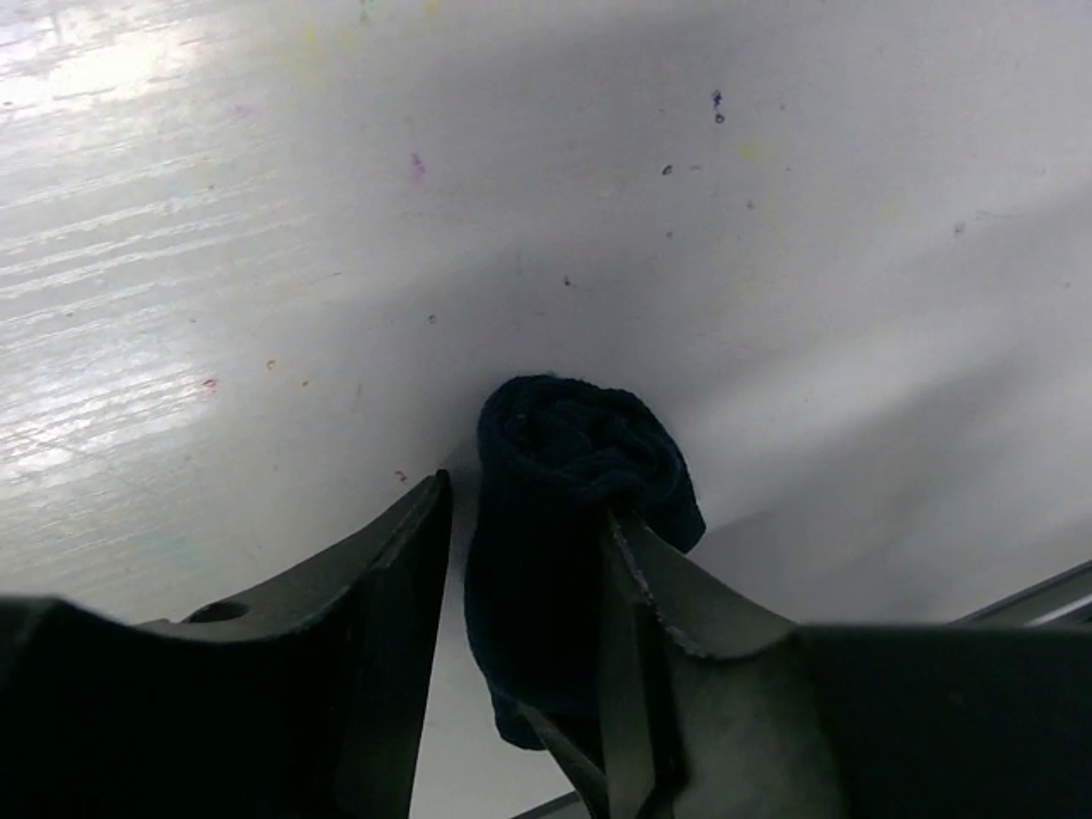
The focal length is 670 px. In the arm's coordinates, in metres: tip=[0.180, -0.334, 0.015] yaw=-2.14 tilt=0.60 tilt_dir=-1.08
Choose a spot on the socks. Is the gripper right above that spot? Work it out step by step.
Socks: at (572, 493)
Spot straight below the gripper: (517, 493)
Error right in the picture ≈ 0.006 m
Error up in the picture ≈ 0.007 m
Picture right, in the arm's axes = (cos(yaw), sin(yaw)) = (cos(-2.14), sin(-2.14)) = (-0.539, -0.842)
Picture up, in the arm's axes = (-sin(yaw), cos(yaw)) = (0.842, -0.539)
Move = error right × picture right + error up × picture up = 0.006 × (-0.539, -0.842) + 0.007 × (0.842, -0.539) = (0.003, -0.009) m
New position = tip + move = (0.180, -0.334) + (0.003, -0.009) = (0.183, -0.343) m
Distance to move = √(0.003² + (-0.009)²) = 0.009 m
Lined up (within 0.02 m)? 0.009 < 0.02, so yes
